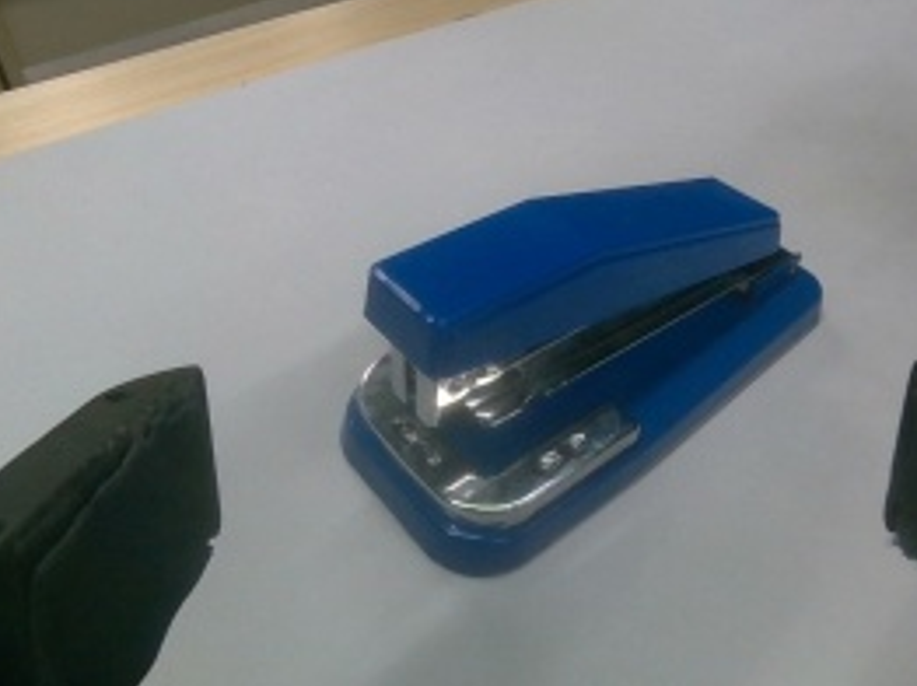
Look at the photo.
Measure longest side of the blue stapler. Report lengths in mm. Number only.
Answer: 115
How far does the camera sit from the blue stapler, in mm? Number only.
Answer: 155
